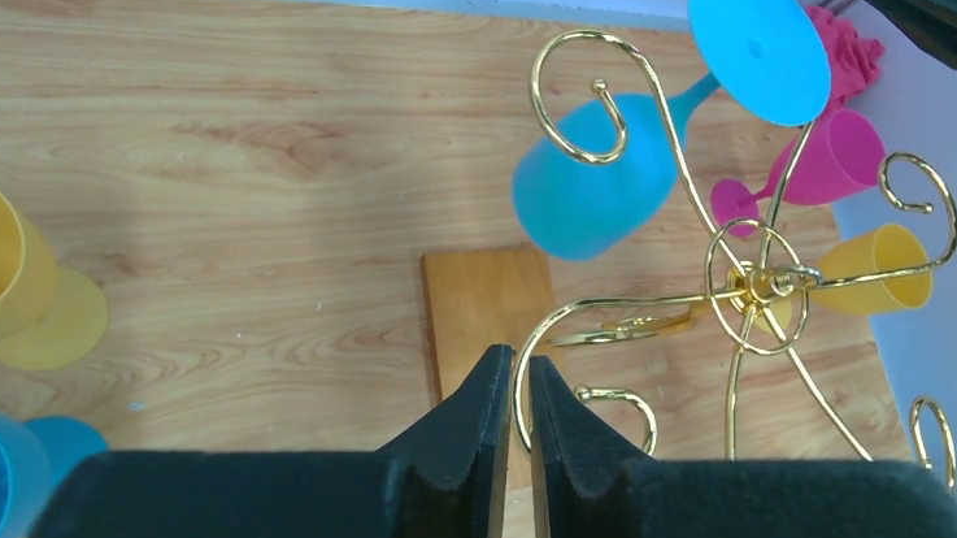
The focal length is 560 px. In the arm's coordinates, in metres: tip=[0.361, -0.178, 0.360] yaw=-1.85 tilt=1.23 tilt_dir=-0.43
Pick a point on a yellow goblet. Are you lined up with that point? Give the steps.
Yellow goblet: pixel (34, 309)
Where the gripper would land if lowered straight down: (356, 438)
Gap right in the picture ≈ -0.186 m
Gap up in the picture ≈ 0.050 m
Picture right, in the arm's axes = (cos(yaw), sin(yaw)) = (cos(-1.85), sin(-1.85)) = (-0.276, -0.961)
Picture up, in the arm's axes = (-sin(yaw), cos(yaw)) = (0.961, -0.276)
Move = gap right × picture right + gap up × picture up = -0.186 × (-0.276, -0.961) + 0.050 × (0.961, -0.276) = (0.099, 0.165) m
Goal = tip + move = (0.361, -0.178) + (0.099, 0.165) = (0.460, -0.013) m
Length of the move = √(0.099² + 0.165²) = 0.192 m
Lined up (within 0.02 m)? 0.192 ≥ 0.02, so no
